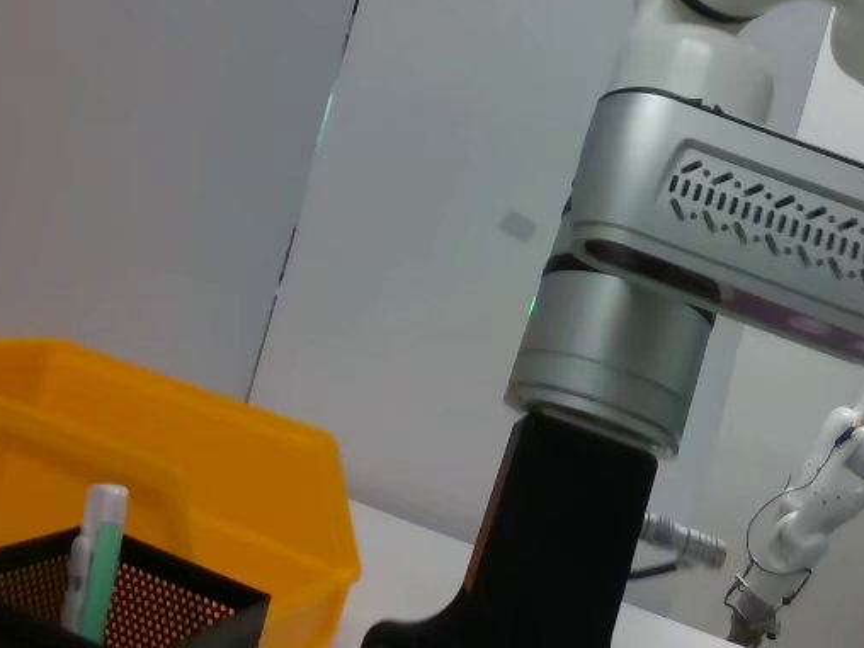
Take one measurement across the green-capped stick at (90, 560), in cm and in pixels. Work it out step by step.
True size ≈ 1.4 cm
Endpoints: (71, 557), (116, 566)
Apparent size = √((116 - 71)² + (566 - 557)²) = 46 px
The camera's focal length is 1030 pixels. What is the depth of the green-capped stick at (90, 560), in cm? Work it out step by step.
Depth = focal length × true size / apparent size = 1030 × 1.4 / 46 = 31.3 cm
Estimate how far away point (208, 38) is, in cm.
74.6
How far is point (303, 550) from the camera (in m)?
0.536
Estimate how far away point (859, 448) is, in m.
1.873
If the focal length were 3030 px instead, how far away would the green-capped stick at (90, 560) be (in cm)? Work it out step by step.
Depth = focal length × true size / apparent size = 3030 × 1.4 / 46 = 92.2 cm
